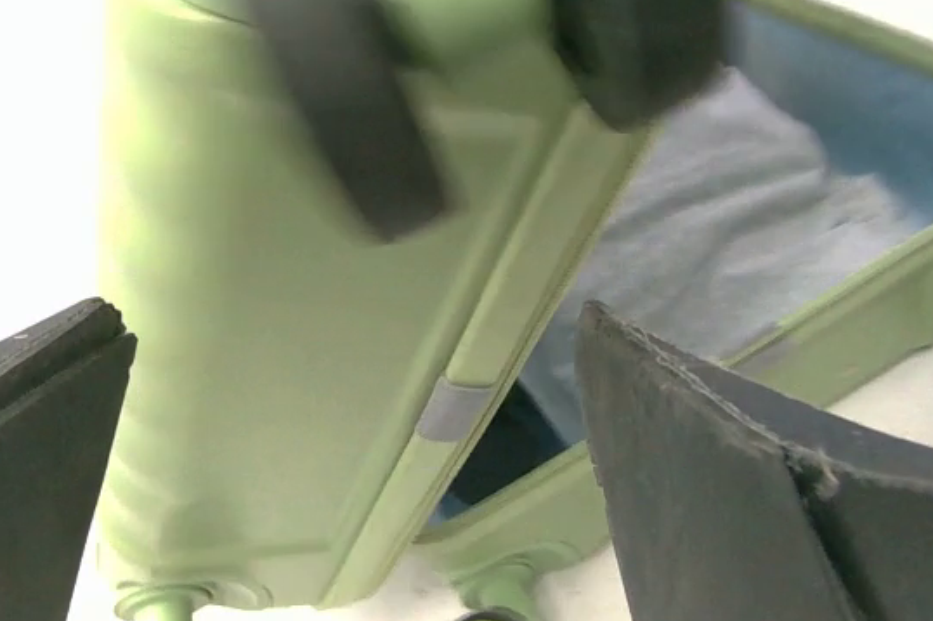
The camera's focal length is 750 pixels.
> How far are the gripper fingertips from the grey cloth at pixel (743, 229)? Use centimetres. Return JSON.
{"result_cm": 36}
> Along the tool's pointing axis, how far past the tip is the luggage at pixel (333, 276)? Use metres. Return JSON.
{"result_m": 0.02}
